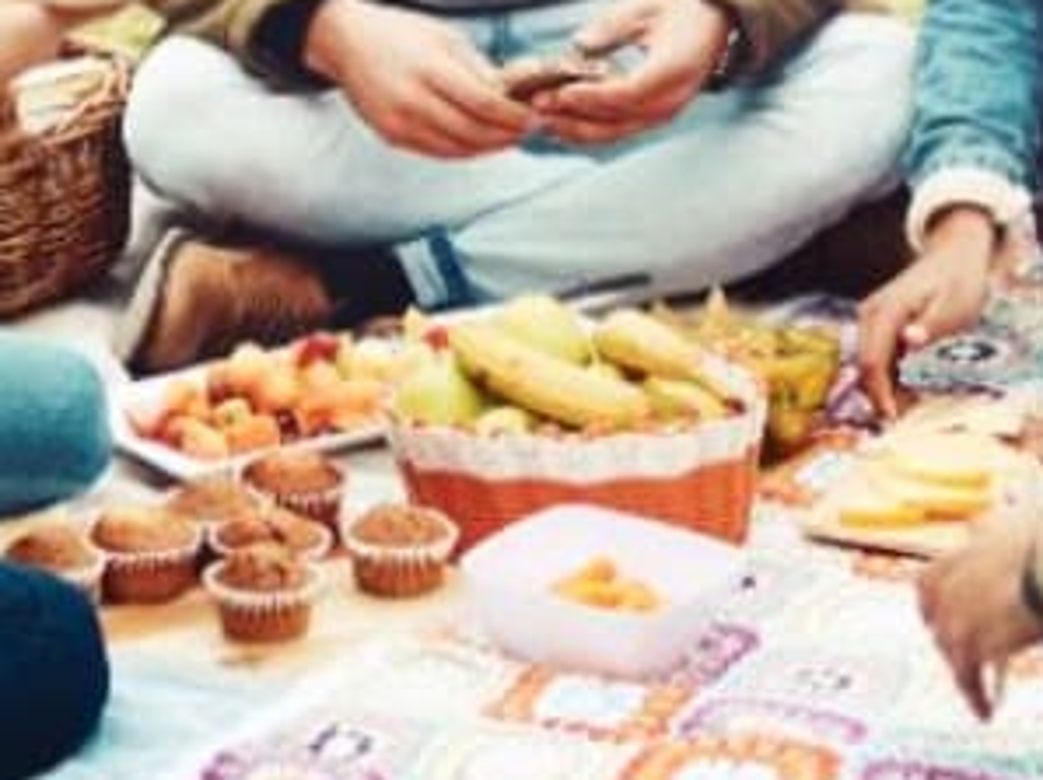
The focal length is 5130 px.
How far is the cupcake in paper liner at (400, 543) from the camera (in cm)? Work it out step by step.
Edge pixels: (342, 546), (458, 546)
Physical span ~ 12.1 cm
Span in the image = 458 - 342 = 116 px
Depth = focal length * physical span / span in the image = 5130 * 12.1 / 116 = 535.1 cm
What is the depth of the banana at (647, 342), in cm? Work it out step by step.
Edge pixels: (593, 326), (717, 376)
Physical span ~ 14.6 cm
Span in the image = sqrt((717 - 593)**2 + (376 - 326)**2) = 134 px
Depth = focal length * physical span / span in the image = 5130 * 14.6 / 134 = 558.9 cm
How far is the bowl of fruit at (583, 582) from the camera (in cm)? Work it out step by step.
Edge pixels: (459, 566), (725, 616)
Physical span ~ 27.4 cm
Span in the image = sqrt((725 - 459)**2 + (616 - 566)**2) = 271 px
Depth = focal length * physical span / span in the image = 5130 * 27.4 / 271 = 518.7 cm
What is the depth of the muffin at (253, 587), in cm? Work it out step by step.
Edge pixels: (205, 584), (316, 584)
Physical span ~ 11.4 cm
Span in the image = 316 - 205 = 111 px
Depth = focal length * physical span / span in the image = 5130 * 11.4 / 111 = 526.9 cm
